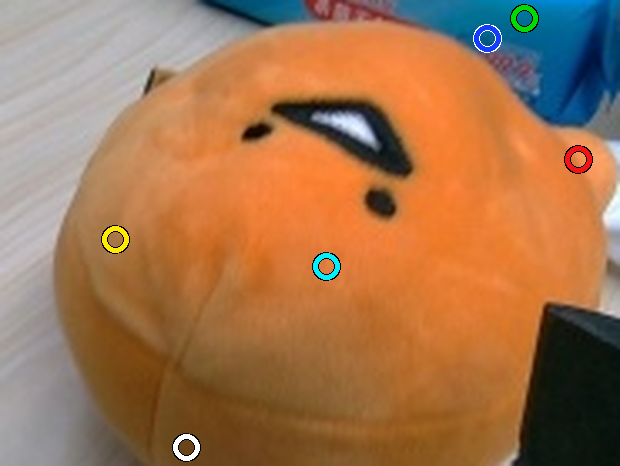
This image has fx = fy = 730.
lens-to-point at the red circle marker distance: 19.9 cm
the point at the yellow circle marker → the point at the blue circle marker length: 24.4 cm
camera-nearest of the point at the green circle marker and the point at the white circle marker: The point at the white circle marker
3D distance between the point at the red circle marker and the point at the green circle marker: 14.5 cm
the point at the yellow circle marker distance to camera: 13.2 cm
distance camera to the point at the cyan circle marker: 12.5 cm
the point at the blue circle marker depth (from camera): 33.4 cm
